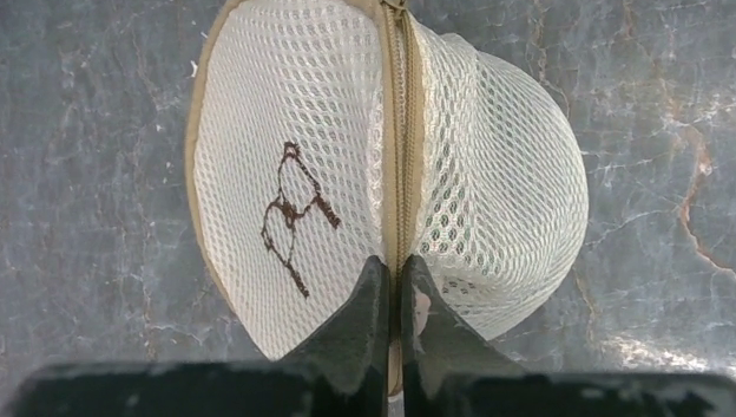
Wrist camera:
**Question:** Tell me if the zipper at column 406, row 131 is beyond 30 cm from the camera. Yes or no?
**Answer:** No

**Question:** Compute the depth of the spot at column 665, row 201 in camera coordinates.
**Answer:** 25.1 cm

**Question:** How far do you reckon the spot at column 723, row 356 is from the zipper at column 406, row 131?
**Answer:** 22.1 cm

